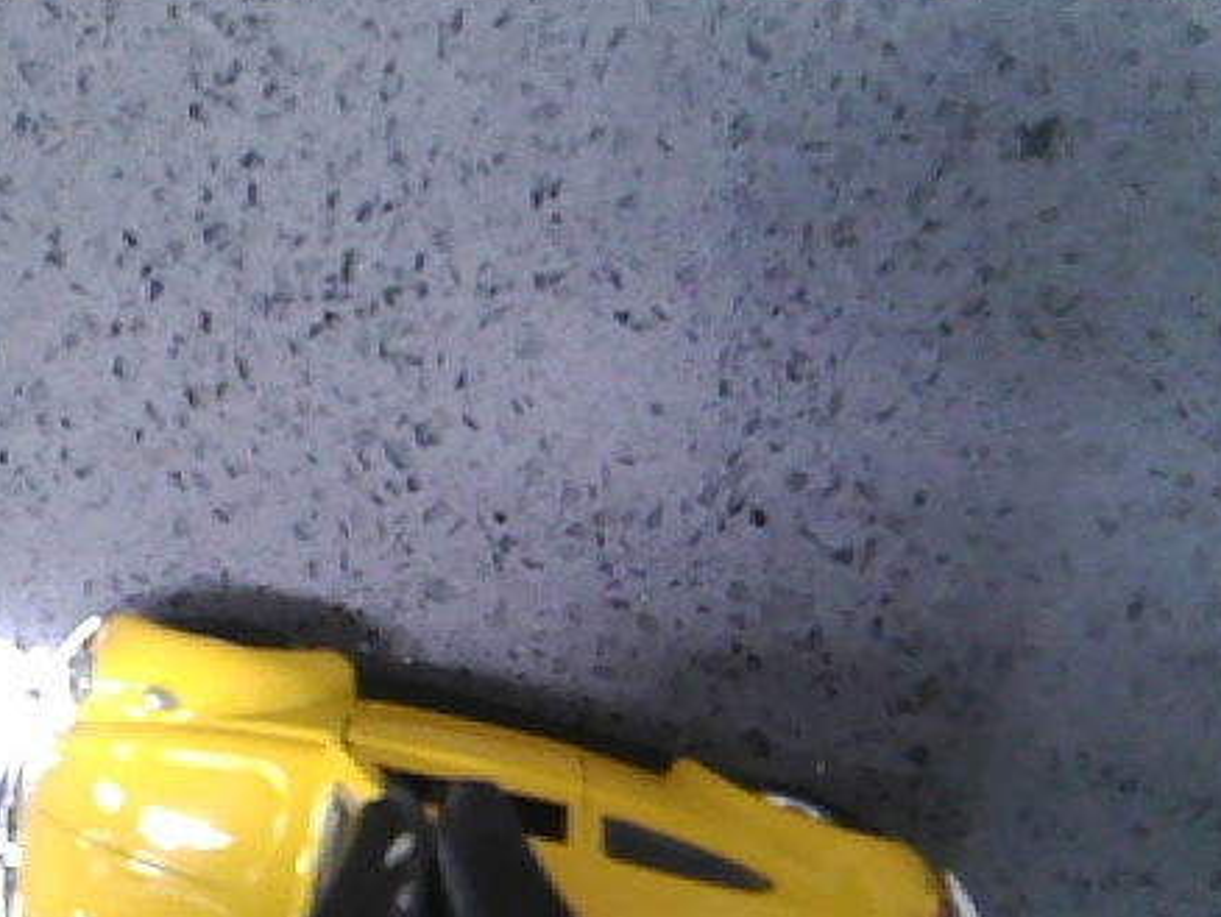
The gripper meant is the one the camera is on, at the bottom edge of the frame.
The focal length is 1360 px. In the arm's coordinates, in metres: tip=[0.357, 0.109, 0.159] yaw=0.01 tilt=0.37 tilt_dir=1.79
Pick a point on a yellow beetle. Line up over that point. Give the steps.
Yellow beetle: at (163, 854)
Spot straight below the gripper: (478, 790)
Gap right in the picture ≈ -0.032 m
Gap up in the picture ≈ -0.002 m
Picture right, in the arm's axes = (cos(yaw), sin(yaw)) = (cos(0.01), sin(0.01)) = (1.000, 0.010)
Picture up, in the arm's axes = (-sin(yaw), cos(yaw)) = (-0.010, 1.000)
Move = gap right · picture right + gap up · picture up = -0.032 · (1.000, 0.010) + (-0.002) · (-0.010, 1.000) = (-0.032, -0.002) m
Target = tip + move = (0.357, 0.109) + (-0.032, -0.002) = (0.325, 0.107) m
Length of the move = √((-0.032)² + (-0.002)²) = 0.032 m
Lined up before moving (within 0.02 m)? 0.032 ≥ 0.02, so no
